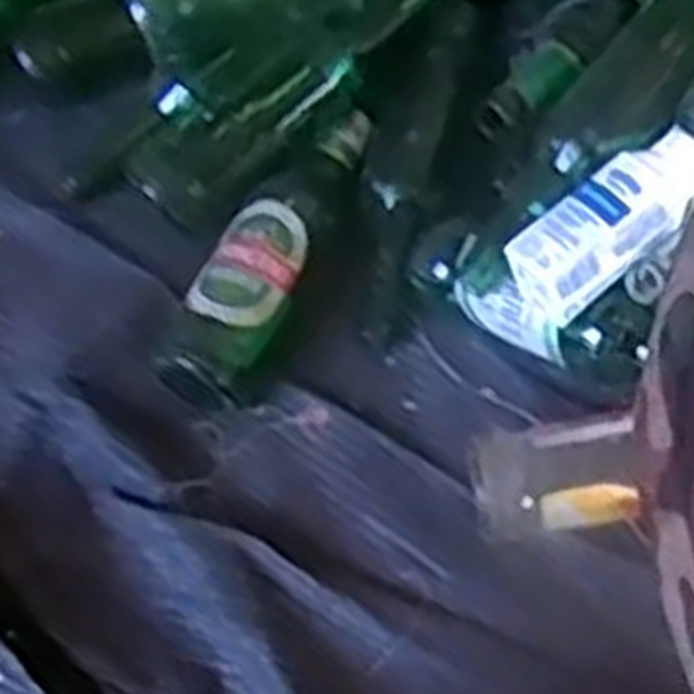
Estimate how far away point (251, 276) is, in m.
0.97
